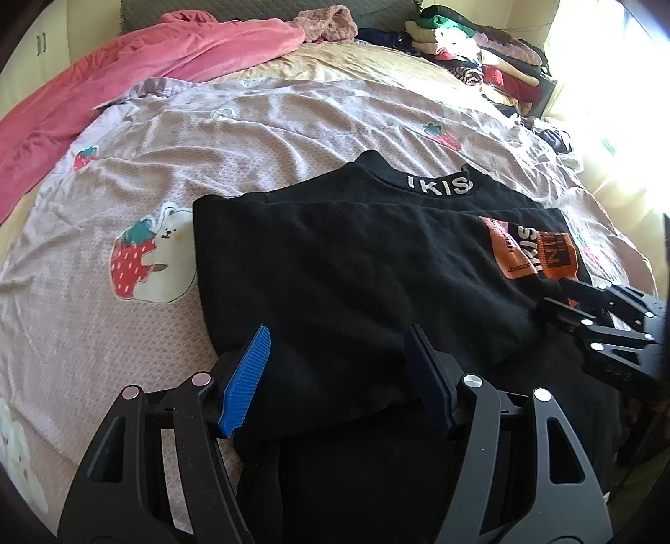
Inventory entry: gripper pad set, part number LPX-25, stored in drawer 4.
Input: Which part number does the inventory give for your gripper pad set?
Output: The inventory gives the part number as LPX-25.
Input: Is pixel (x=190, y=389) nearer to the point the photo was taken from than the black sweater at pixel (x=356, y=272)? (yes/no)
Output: yes
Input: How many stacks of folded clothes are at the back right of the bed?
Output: One.
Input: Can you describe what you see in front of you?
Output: A black garment with white lettering on its collar lies on a bed covered by a pale sheet with strawberry designs. Black gripper parts reach in from the bottom and right edges, and one has a bright blue pad. Behind the garment are a pink cloth, a stack of folded clothes and a bright area at the right.
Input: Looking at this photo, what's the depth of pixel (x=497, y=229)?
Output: 0.197 m
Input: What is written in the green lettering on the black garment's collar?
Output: The collar lettering is white, not green; it reads "IKIS" and "KSI".
